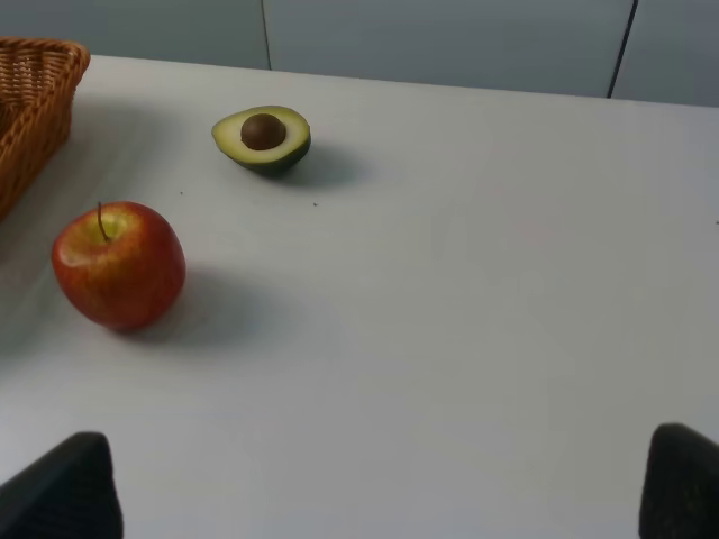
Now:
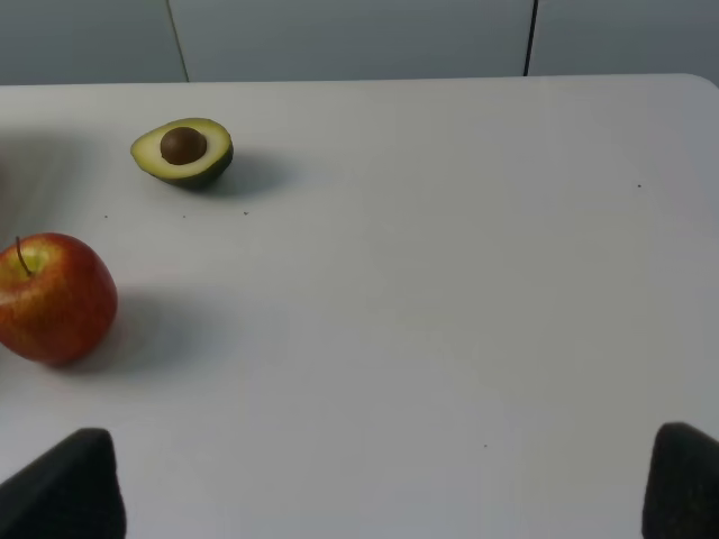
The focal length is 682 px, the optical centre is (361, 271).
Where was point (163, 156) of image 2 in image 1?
[242, 140]
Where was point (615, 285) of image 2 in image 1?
[688, 321]
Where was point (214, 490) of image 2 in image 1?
[259, 473]
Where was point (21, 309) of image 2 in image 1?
[96, 272]
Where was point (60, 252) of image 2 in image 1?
[138, 221]
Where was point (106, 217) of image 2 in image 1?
[181, 193]
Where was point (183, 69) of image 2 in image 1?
[267, 58]
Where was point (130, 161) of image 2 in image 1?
[211, 141]
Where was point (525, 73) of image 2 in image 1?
[609, 94]
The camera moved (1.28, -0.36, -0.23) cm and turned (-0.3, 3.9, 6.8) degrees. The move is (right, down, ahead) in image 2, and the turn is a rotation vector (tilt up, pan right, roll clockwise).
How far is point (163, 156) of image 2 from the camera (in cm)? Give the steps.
Match in image 1: (242, 140)
Lens distortion: small
Without the rotation = (242, 140) rotated by (0.3, -3.9, -6.8) degrees = (178, 152)
Shift in x = 178 − 163 = 15 px
Pixels from centre = 178 − 361 = -183 px
Depth = (focal length × move right − pixels from centre × move ahead) / shift = (682 × 1.28 − (-183) × (-0.23)) / 15 = (872.96 − 42.09) / 15 = 830.87 / 15 = 55.4 cm
